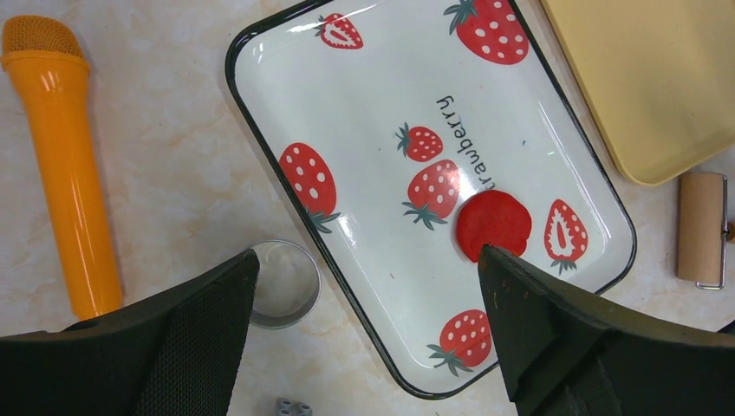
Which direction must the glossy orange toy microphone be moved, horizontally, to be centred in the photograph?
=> right
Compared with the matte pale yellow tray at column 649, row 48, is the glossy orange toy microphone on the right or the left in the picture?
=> left
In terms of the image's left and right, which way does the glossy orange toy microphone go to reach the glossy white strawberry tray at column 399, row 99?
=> right
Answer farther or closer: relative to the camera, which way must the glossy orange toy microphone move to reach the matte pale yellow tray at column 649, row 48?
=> farther
